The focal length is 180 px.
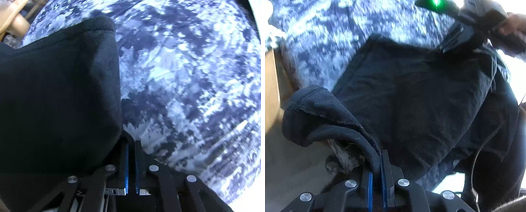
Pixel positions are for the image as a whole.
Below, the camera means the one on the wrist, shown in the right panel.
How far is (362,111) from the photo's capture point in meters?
0.232

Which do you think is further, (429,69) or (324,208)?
(429,69)

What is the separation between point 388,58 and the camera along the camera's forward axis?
12.24 inches

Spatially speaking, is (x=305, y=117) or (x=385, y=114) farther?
(x=385, y=114)

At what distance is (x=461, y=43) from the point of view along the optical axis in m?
0.266

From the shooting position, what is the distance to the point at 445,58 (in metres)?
0.304

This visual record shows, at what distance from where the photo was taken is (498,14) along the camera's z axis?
178 millimetres

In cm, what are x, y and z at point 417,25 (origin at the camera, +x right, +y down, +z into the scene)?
(5.6, -19.6, 37.9)

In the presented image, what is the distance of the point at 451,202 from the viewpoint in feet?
0.200

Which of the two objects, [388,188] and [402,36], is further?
[402,36]

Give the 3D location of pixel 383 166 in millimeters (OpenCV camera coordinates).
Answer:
(-7, 34, 91)

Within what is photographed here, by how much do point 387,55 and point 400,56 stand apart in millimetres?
25

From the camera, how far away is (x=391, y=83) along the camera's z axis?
0.863 feet

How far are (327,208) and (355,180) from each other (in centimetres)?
2.5

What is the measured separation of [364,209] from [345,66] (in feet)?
0.886

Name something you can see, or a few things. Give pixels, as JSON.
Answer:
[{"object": "black fleece garment", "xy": [415, 102]}]

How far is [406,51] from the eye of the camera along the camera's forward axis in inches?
12.31
